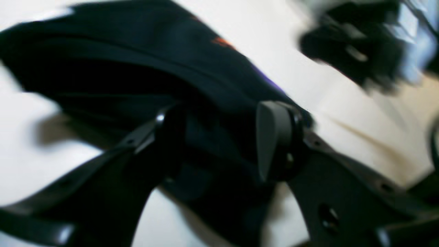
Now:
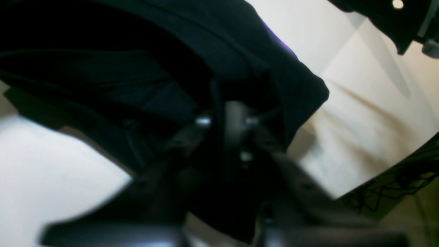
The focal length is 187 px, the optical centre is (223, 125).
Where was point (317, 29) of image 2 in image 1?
[312, 71]
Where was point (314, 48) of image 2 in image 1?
[310, 87]
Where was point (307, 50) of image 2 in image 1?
[304, 90]
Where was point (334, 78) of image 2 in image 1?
[330, 113]
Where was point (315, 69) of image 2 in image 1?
[311, 105]
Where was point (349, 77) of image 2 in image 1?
[344, 112]
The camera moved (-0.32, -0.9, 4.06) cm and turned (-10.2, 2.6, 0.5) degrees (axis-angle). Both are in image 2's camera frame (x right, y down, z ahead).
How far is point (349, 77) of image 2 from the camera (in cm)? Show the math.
Match in image 1: (344, 112)
Lens distortion: small
Corrected for the turn = (344, 112) rotated by (10.2, -2.6, -0.5) degrees = (335, 78)
Shift in x = 335 - 349 = -14 px
Pixels from centre = 335 - 223 = 112 px
Depth = (focal length · move right - pixels from centre · move ahead) / shift = (187 · (-0.32) - 112 · 4.06) / (-14) = (-59.84 - 454.72) / (-14) = -514.56 / (-14) = 36.8 cm
